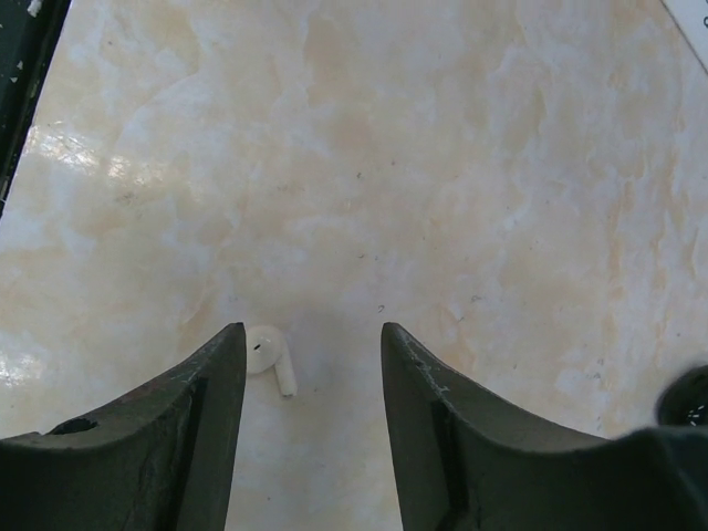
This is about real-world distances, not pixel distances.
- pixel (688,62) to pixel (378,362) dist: 8.7 inches
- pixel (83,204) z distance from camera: 5.8 inches
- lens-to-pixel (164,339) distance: 6.3 inches
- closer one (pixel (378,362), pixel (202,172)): Pixel (202,172)
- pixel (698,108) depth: 10.1 inches
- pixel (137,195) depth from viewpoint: 6.0 inches
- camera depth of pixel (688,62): 9.9 inches
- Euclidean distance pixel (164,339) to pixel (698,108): 11.2 inches
